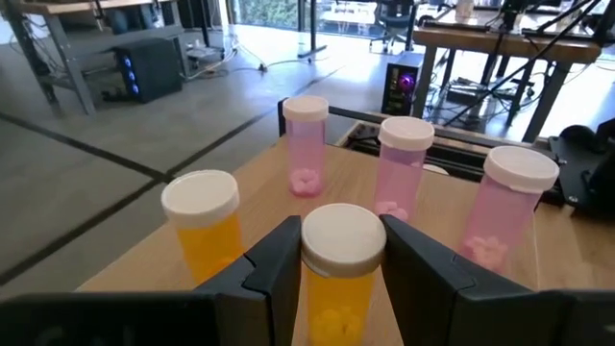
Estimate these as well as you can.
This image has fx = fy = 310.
The white cap @ (x=342, y=230) appears at a camera distance of 93 millimeters.
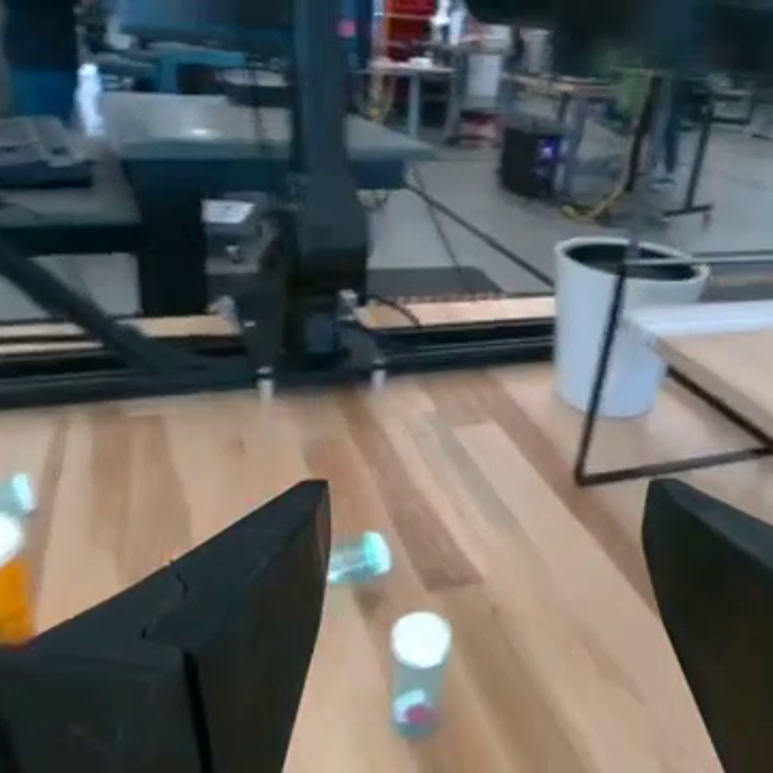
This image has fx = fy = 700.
The white cap @ (x=424, y=630) appears at a camera distance of 325 millimeters.
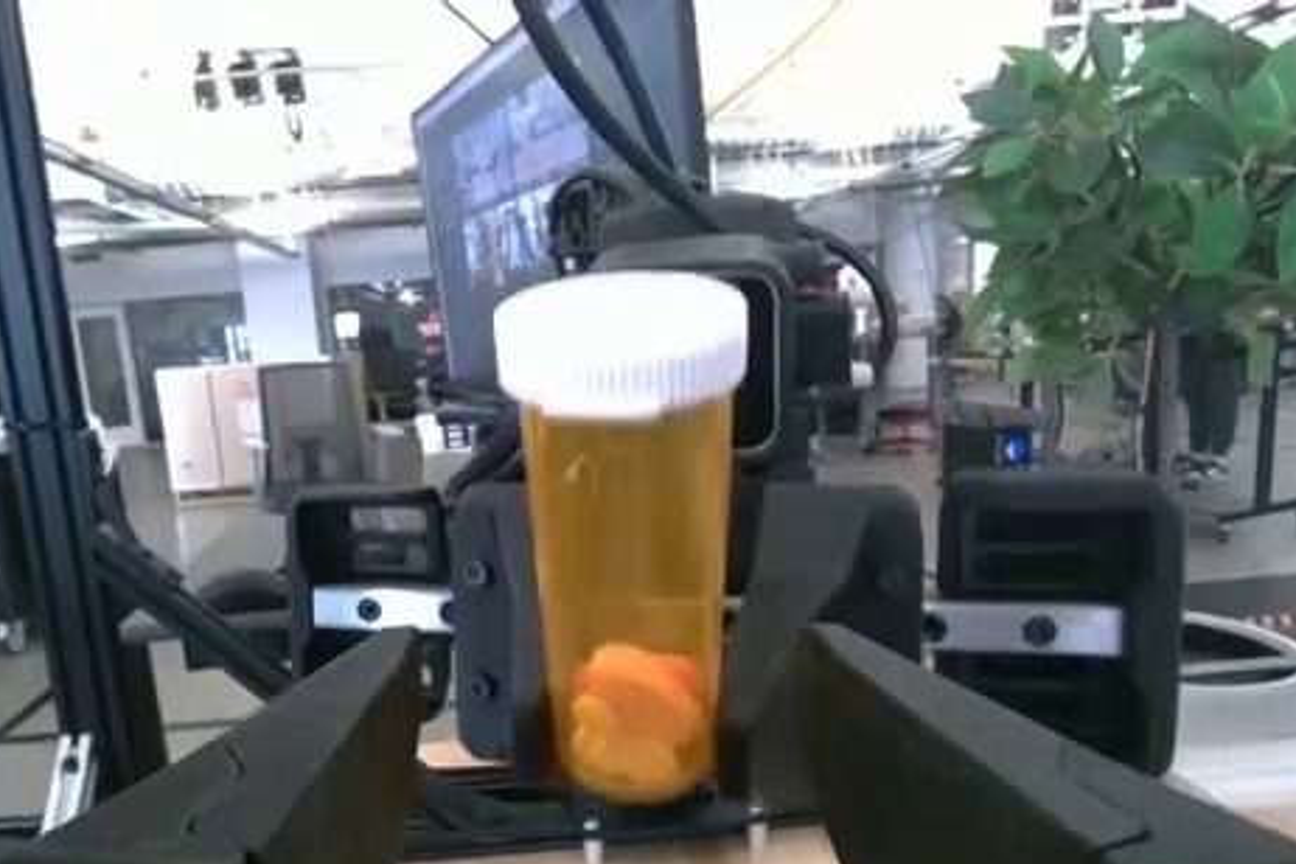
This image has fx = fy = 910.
The white cap @ (x=618, y=340) appears at a camera distance of 92 millimeters.
